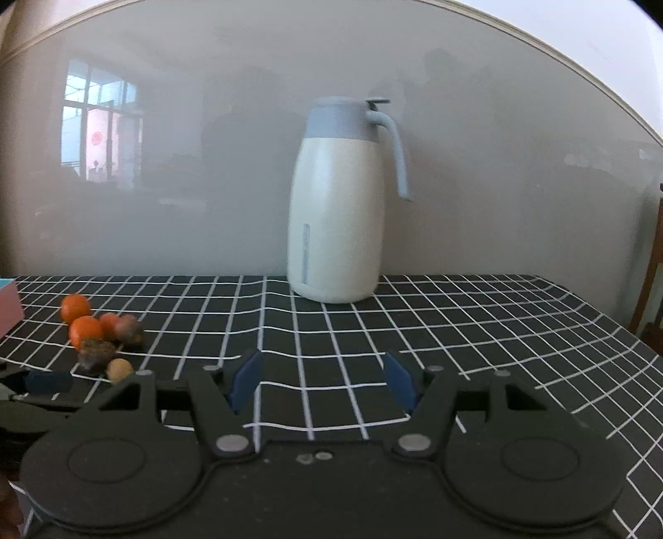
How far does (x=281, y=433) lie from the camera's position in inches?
7.57

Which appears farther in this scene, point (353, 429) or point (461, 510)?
point (353, 429)

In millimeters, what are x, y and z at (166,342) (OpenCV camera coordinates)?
(-166, 62, 284)

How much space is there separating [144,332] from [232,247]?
217mm

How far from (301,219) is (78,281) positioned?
396mm

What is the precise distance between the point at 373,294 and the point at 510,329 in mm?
196

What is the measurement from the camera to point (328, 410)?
221 millimetres

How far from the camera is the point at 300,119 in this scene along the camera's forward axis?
0.421 metres

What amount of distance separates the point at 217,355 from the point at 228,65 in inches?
16.44

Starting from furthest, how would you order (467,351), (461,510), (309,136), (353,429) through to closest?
(309,136) > (467,351) > (353,429) > (461,510)

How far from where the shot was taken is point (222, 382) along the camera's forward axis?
90mm

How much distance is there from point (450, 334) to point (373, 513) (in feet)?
1.072

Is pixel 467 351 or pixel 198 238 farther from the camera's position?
pixel 198 238

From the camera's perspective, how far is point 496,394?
0.072 metres

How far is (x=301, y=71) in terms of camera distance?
39.1 cm

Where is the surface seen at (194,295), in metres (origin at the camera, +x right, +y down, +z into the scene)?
(-0.180, 0.018, 0.393)

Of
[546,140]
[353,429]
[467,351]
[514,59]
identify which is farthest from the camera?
[546,140]

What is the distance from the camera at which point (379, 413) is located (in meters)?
0.220

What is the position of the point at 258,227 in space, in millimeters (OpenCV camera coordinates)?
(-107, -86, 469)

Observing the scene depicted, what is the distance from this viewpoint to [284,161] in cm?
44.0

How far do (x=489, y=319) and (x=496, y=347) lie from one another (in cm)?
7.7

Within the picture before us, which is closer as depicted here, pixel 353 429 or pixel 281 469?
pixel 281 469

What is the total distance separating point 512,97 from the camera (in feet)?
1.436
